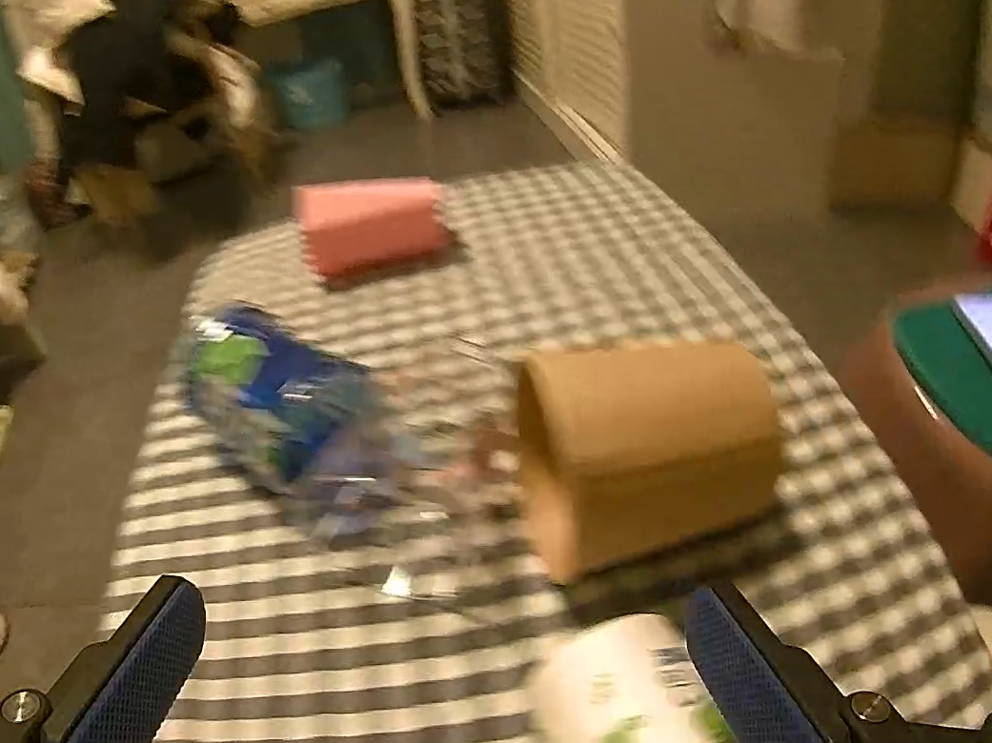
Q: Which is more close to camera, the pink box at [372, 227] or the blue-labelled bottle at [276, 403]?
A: The blue-labelled bottle.
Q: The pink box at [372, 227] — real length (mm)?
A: About 96 mm.
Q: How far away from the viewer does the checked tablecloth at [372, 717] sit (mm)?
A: About 195 mm.
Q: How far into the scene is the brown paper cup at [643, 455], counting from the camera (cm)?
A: About 17.3 cm.
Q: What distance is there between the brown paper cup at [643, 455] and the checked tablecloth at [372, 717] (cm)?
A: About 13.4 cm.
